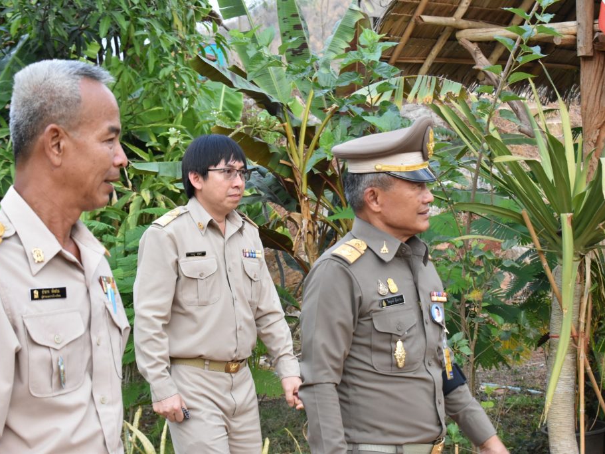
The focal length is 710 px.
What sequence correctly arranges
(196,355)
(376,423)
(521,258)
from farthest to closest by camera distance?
(521,258)
(196,355)
(376,423)

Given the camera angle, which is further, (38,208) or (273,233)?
(273,233)

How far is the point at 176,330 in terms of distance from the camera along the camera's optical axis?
331 cm

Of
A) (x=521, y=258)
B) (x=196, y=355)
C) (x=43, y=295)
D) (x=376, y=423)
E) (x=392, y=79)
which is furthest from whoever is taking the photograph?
(x=392, y=79)

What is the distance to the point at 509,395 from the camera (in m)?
6.75

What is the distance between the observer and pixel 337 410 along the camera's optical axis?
7.49 feet

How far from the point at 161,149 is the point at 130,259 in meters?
2.33

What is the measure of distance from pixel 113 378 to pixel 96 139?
1.90 feet

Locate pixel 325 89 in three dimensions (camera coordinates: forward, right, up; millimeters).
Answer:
(5056, 161, 982)

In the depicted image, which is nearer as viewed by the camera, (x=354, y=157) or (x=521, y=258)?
(x=354, y=157)

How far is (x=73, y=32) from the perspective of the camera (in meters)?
6.50

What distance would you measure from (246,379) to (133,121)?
13.9ft

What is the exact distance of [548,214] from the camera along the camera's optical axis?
387 centimetres

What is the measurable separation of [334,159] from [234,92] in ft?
10.6

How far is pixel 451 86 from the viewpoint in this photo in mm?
6761

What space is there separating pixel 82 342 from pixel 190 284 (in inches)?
66.6

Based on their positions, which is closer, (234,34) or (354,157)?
(354,157)

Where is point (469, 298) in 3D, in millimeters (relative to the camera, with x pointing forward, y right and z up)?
(4447, 1046, -450)

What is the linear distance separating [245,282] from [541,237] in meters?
1.76

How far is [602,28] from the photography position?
19.9 ft

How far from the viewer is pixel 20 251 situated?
159 cm

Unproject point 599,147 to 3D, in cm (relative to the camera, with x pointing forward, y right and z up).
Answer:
(607, 254, 68)

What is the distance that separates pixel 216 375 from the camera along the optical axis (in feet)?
10.8
